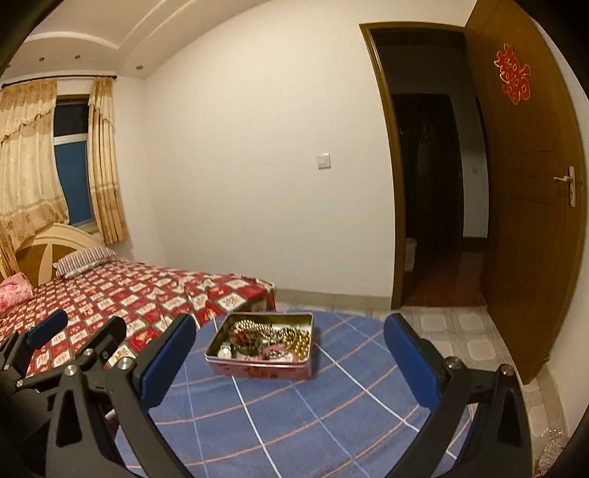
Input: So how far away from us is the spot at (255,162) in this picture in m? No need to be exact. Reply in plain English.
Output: Close to 1.6 metres.
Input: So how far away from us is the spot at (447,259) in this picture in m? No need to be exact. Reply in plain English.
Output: Close to 2.1 metres.
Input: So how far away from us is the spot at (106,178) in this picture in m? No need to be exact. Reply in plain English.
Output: Close to 1.6 metres.
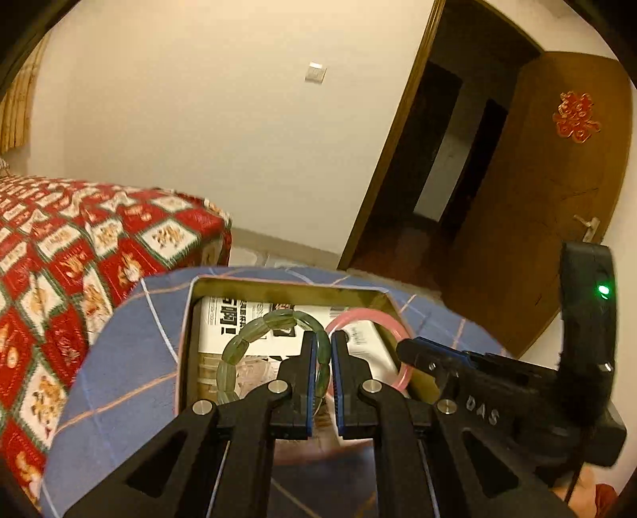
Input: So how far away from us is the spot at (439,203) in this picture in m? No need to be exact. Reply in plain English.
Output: Close to 2.9 metres.
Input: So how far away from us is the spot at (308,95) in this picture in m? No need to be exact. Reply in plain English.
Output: Close to 1.0 metres.
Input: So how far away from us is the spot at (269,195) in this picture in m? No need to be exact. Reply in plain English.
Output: Close to 1.3 metres.
